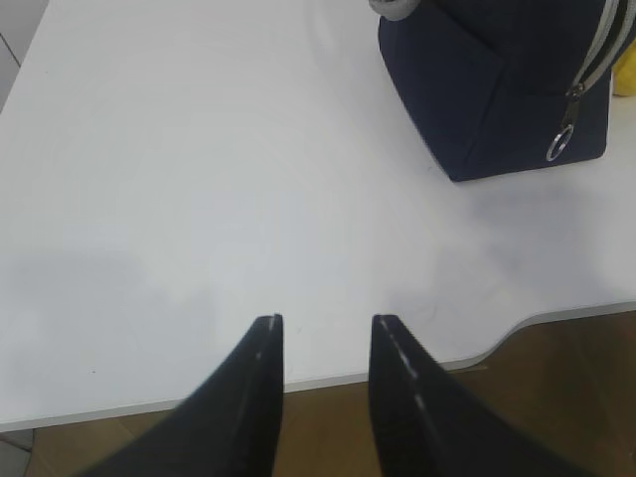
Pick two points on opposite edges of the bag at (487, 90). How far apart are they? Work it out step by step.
True size: about 18.8 cm
Endpoints: (397, 90), (609, 90)
Apparent size = 609 - 397 = 212 px
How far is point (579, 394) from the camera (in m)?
0.98
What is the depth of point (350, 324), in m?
0.36
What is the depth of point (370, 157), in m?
0.46
